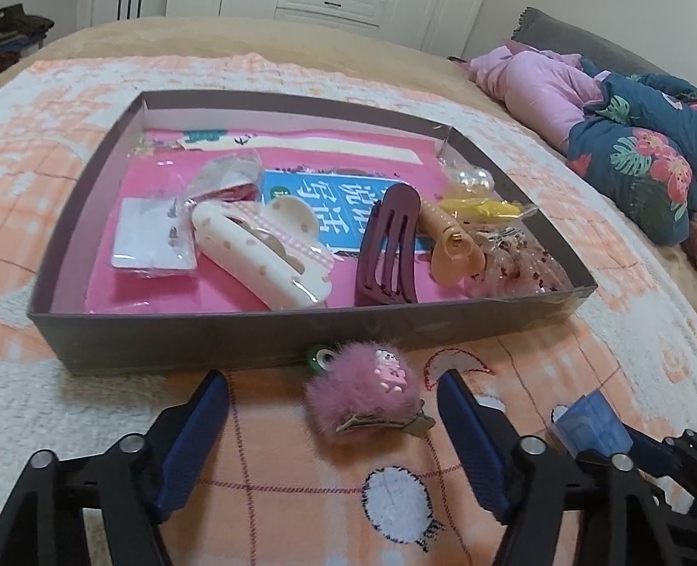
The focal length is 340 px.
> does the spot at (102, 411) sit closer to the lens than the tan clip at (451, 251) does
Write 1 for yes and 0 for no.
1
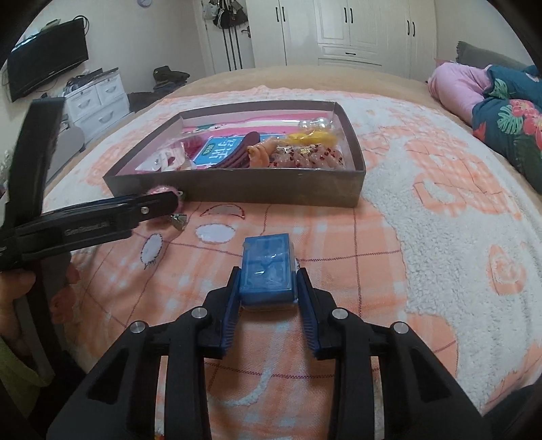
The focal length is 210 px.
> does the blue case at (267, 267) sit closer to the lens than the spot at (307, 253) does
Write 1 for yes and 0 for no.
1
